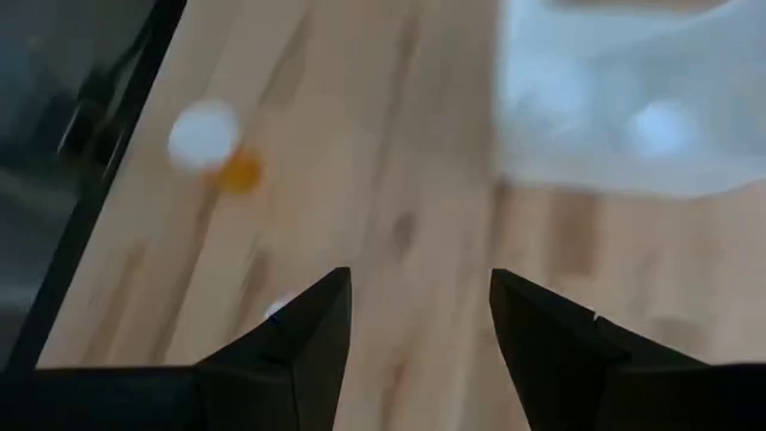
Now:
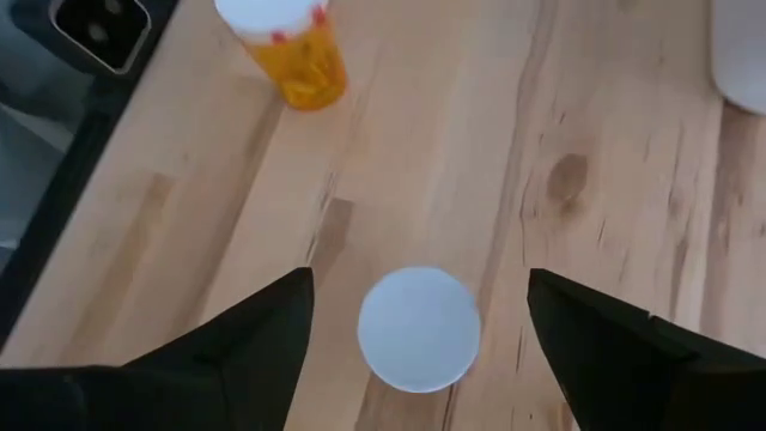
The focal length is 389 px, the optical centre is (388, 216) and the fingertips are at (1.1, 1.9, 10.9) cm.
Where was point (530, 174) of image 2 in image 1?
[380, 226]
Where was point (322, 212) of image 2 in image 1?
[250, 260]
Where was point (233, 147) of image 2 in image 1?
[186, 223]
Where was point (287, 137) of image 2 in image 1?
[225, 212]
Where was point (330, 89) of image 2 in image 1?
[251, 179]
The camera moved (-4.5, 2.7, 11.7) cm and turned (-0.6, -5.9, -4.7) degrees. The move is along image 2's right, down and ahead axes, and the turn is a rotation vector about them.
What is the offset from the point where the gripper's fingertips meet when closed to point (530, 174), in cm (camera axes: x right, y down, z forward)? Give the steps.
Match in image 1: (380, 226)
Lens distortion: small
Without the rotation = (380, 226) rotated by (0.6, 5.9, 4.7) degrees = (419, 223)
Shift in x = 419 - 530 = -111 px
Pixels from centre = 419 - 388 = 31 px
Depth = (focal length * move right - pixels from centre * move ahead) / shift = (389 * (-4.5) - 31 * 11.7) / (-111) = (-1750.5 - 362.7) / (-111) = -2113.2 / (-111) = 19.0 cm
Right of the camera = (x - centre x) * depth / focal length = (530 - 388) * 19.0 / 389 = 6.9 cm
Down from the camera = (y - centre y) * depth / focal length = (174 - 216) * 19.0 / 389 = -2.1 cm
From the fingertips = (right, down, depth) - fingertips = (6.9, -2.1, 19.0) - (1.1, 1.9, 10.9) = (5.8, -4.0, 8.1) cm
Would the fingertips close on that exact spot? no
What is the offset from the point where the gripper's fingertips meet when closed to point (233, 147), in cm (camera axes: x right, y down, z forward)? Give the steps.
Match in image 1: (186, 223)
Lens distortion: small
Without the rotation = (186, 223) rotated by (0.6, 5.9, 4.7) degrees = (235, 204)
Shift in y = 204 - 147 = 57 px
Pixels from centre = 204 - 216 = -12 px
Depth = (focal length * move down - pixels from centre * move ahead) / shift = (389 * 2.7 - (-12) * 11.7) / 57 = (1050.3 - (-140.4)) / 57 = 1190.7 / 57 = 20.9 cm
Right of the camera = (x - centre x) * depth / focal length = (233 - 388) * 20.9 / 389 = -8.3 cm
Down from the camera = (y - centre y) * depth / focal length = (147 - 216) * 20.9 / 389 = -3.7 cm
From the fingertips = (right, down, depth) - fingertips = (-8.3, -3.7, 20.9) - (1.1, 1.9, 10.9) = (-9.4, -5.6, 10.0) cm
Would the fingertips close on that exact spot? no
